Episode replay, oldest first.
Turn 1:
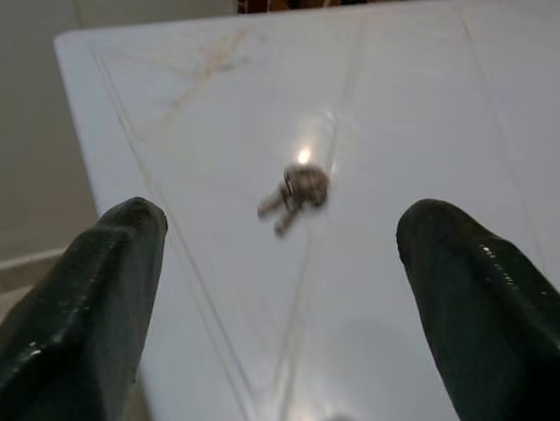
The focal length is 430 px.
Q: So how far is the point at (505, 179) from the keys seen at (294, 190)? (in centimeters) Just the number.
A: 13
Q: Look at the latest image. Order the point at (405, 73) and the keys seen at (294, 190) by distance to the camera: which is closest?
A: keys seen at (294, 190)
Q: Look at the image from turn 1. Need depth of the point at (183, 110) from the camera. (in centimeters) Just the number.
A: 29
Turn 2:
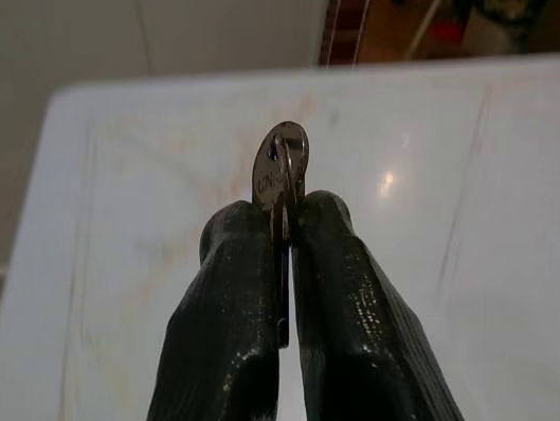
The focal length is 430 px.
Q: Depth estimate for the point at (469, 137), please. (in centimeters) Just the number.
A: 28
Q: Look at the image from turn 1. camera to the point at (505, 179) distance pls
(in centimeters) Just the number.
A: 25
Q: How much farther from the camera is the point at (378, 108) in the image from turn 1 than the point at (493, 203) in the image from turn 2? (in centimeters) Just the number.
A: 7
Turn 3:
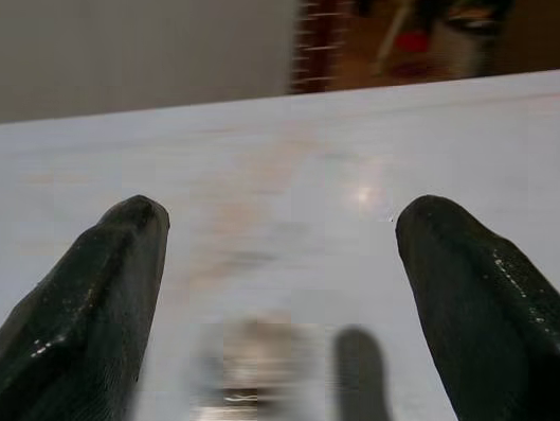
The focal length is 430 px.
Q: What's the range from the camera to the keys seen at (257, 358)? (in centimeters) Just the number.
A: 13
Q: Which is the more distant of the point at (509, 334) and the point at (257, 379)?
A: point at (257, 379)
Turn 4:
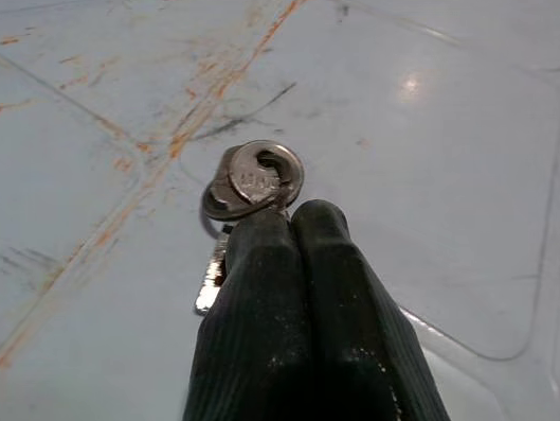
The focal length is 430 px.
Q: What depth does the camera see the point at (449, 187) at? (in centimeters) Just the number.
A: 12
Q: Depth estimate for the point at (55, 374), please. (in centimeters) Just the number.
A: 9
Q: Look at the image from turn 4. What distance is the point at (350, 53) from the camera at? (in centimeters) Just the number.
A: 15
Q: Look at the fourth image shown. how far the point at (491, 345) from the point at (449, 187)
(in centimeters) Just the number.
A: 4
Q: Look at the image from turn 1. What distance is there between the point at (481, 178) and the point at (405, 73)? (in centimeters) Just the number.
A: 15
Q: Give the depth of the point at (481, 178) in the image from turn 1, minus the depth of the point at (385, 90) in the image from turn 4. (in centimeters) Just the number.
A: 11
